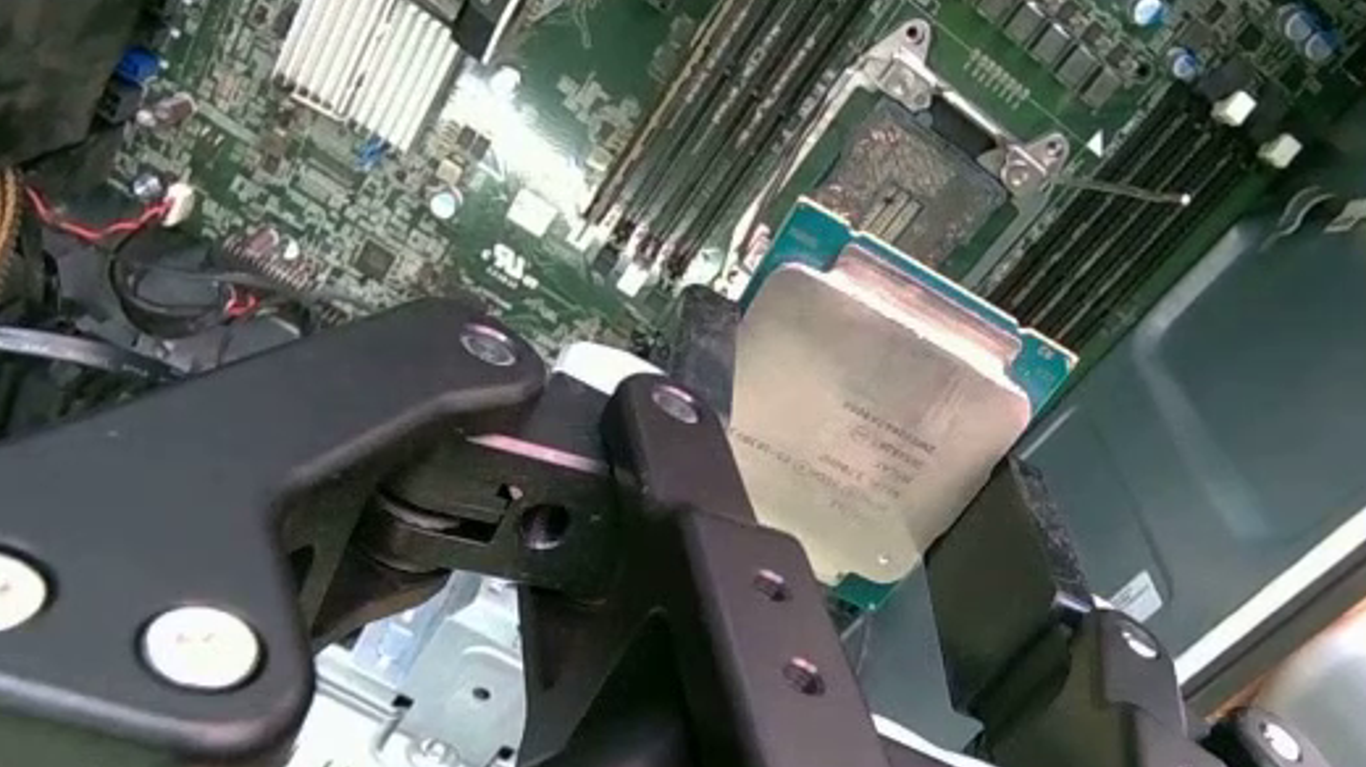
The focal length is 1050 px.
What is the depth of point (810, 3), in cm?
29.8
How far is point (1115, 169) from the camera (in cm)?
32.4
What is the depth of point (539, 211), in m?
0.340
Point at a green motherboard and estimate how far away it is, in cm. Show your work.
Location: (539, 98)
Opposite edges: (140, 112), (1338, 112)
Span in the image = 1338 − 140 = 1198 px
Actual span ≈ 36.8 cm
Distance = focal length × actual span ÷ span in the image = 1050 × 36.8 ÷ 1198 = 32.3 cm
